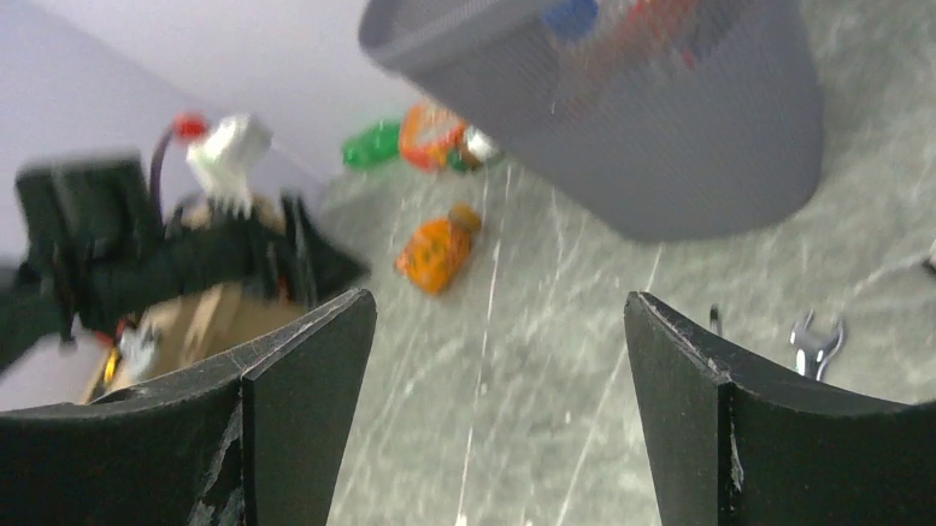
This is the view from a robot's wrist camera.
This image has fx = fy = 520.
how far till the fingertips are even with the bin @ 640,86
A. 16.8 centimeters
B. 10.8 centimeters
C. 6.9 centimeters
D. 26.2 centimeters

A

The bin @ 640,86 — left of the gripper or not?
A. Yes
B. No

B

